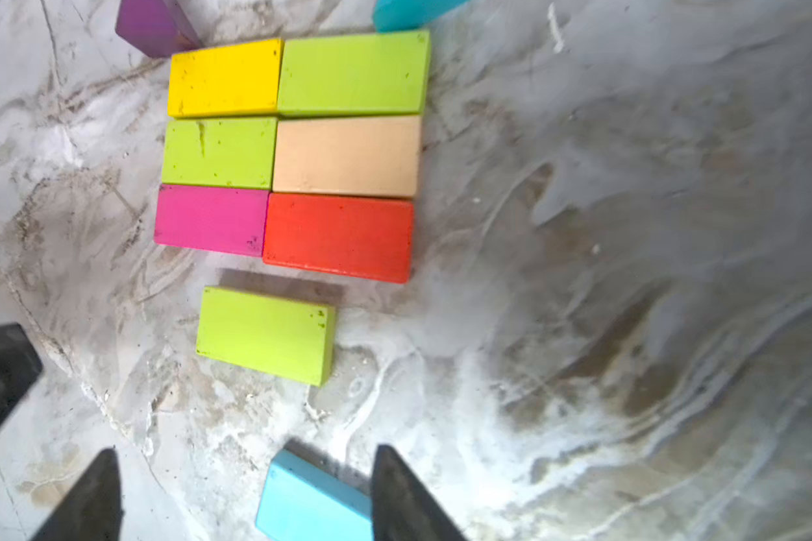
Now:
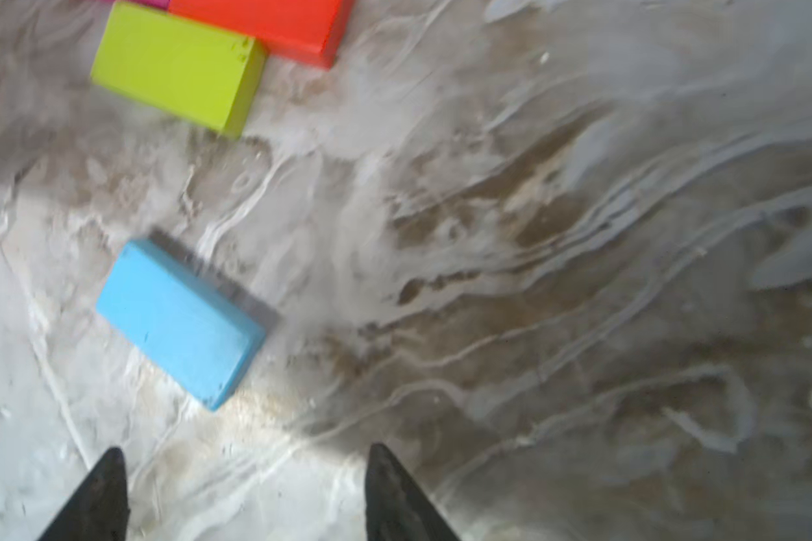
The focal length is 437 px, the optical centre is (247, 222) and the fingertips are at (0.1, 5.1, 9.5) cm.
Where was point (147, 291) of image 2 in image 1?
[299, 504]
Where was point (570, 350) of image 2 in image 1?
[709, 510]
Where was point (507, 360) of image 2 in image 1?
[651, 526]
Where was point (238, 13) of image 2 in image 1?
[321, 258]
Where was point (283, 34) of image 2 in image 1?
[364, 270]
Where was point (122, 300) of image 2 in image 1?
[278, 516]
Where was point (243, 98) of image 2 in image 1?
[329, 348]
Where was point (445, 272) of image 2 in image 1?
[566, 448]
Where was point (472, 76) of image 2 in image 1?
[536, 271]
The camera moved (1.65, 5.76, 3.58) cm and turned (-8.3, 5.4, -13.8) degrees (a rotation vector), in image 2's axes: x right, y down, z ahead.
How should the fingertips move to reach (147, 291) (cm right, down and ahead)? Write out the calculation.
In image 1: (299, 504)
Lens distortion: small, but non-square pixels can throw off triangulation
Depth by eye ~ 15.2 cm
Right of the camera ~ -3.5 cm
Down from the camera ~ 2.2 cm
From the fingertips = (right, down, depth) - fingertips = (-3.5, 2.2, 15.2) - (0.1, 5.1, 9.5) = (-3.6, -2.9, 5.7) cm
Would the fingertips close on that exact spot? no
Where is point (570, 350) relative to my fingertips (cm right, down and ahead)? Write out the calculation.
In image 1: (709, 510)
Lens distortion: small
Without the rotation = (709, 510) rotated by (8.3, -5.4, 13.8) degrees = (536, 488)
Shift in y = 488 - 350 = 138 px
Pixels from centre = 488 - 222 = 266 px
Depth = (focal length * move down - pixels from centre * move ahead) / shift = (437 * 5.76 - 266 * 3.58) / 138 = (2517.12 - 952.28) / 138 = 1564.84 / 138 = 11.3 cm
Right of the camera ~ 8.3 cm
Down from the camera ~ 3.1 cm
From the fingertips = (right, down, depth) - fingertips = (8.3, 3.1, 11.3) - (0.1, 5.1, 9.5) = (8.2, -2.0, 1.8) cm
Would the fingertips close on that exact spot? no
